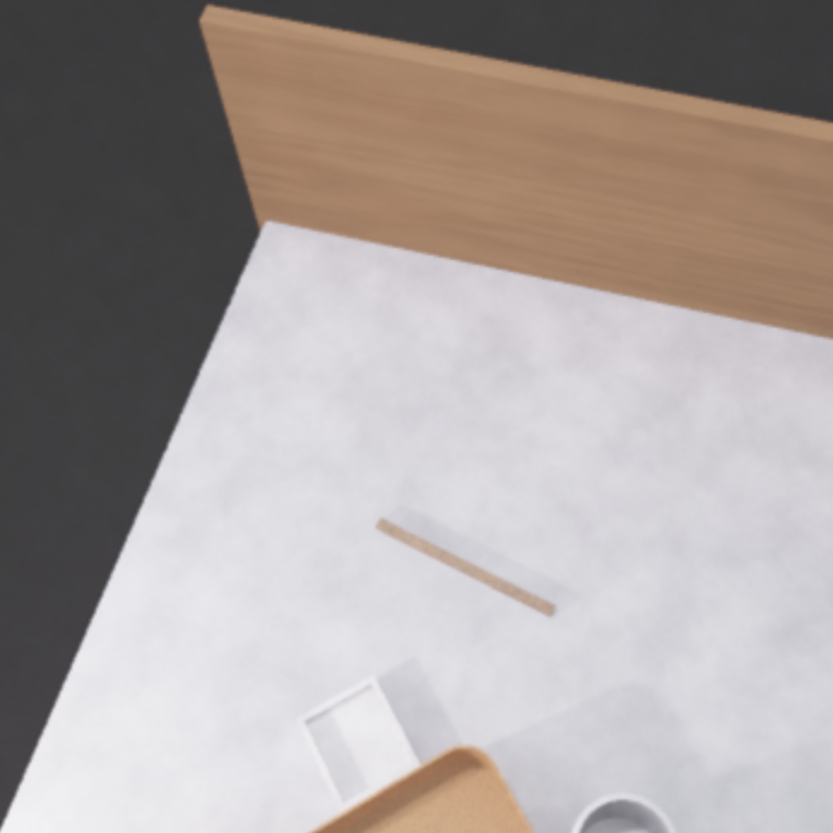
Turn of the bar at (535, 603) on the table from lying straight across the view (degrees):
30 degrees
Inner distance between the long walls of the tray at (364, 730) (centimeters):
6 cm
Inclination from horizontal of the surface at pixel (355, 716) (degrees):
1 degree
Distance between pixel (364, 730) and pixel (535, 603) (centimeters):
19 cm
